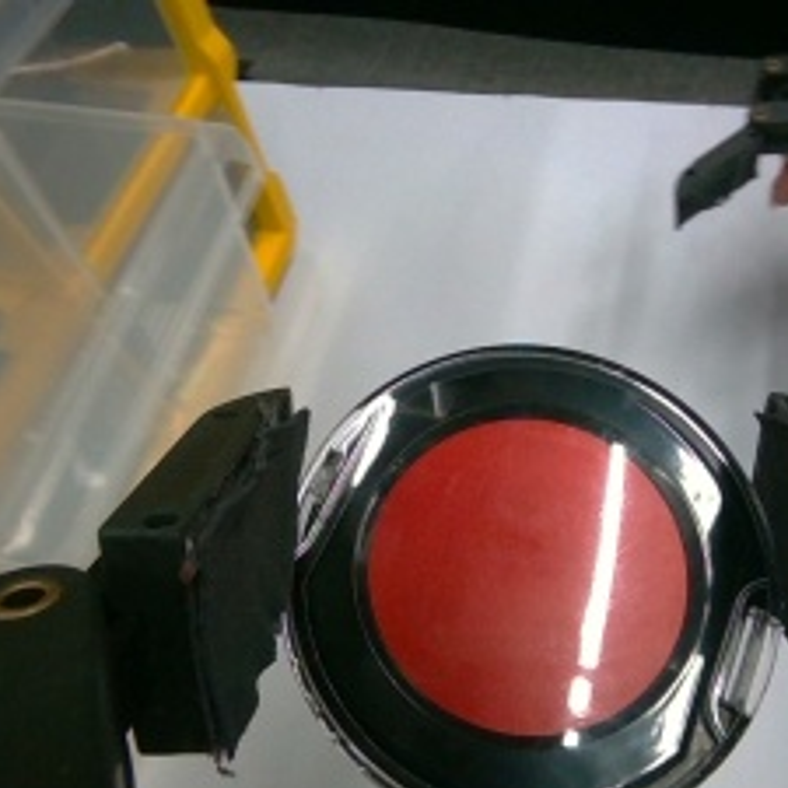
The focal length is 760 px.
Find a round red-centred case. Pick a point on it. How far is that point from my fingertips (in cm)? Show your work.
Where the fingertips would meet: at (520, 471), depth ≈ 11.4 cm
Round red-centred case: at (534, 635), depth ≈ 7.9 cm
Ahead = object depth - fingertip depth = 7.9 - 11.4 = -3.5 cm
Right of the fingertips ≈ -0.1 cm
Down from the fingertips ≈ 1.5 cm
Straight-line distance = sqrt(ahead^2 + right^2 + down^2) = sqrt((-3.5)^2 + (-0.1)^2 + 1.5^2) = 3.8 cm
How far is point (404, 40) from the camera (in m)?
1.508
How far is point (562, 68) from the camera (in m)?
1.413
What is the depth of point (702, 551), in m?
0.083
